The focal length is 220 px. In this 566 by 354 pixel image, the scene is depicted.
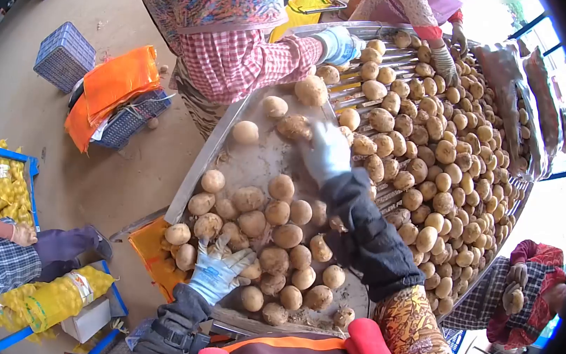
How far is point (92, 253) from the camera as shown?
0.89 m

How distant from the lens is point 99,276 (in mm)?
825

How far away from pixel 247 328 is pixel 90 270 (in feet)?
3.96

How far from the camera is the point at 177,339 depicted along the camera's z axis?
0.26 meters

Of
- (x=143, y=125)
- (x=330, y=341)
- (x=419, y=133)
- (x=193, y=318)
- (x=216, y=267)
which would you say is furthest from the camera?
(x=143, y=125)

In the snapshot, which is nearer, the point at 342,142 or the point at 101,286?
the point at 342,142

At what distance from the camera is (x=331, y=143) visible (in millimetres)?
370

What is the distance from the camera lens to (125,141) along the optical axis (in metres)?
1.09

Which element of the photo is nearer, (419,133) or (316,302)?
(316,302)

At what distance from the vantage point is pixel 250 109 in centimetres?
49.7

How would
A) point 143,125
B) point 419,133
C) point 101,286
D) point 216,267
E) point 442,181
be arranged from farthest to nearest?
point 143,125 > point 101,286 > point 419,133 > point 442,181 > point 216,267

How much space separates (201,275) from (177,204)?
15.4 cm

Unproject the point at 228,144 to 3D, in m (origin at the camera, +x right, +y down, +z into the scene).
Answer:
(-0.122, -0.074, 0.473)

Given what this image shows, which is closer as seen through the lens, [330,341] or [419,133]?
[330,341]

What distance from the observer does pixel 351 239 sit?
33.6 cm

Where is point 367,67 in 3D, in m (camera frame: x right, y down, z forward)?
(0.232, -0.291, 0.492)

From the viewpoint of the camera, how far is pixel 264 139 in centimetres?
49.6

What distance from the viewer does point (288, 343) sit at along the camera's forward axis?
0.24 m

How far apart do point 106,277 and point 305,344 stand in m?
1.33

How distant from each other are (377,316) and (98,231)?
1544 mm

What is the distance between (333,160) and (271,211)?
173 millimetres

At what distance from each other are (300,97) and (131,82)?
3.066 feet

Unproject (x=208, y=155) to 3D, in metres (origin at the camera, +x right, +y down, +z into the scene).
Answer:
(-0.152, -0.044, 0.422)
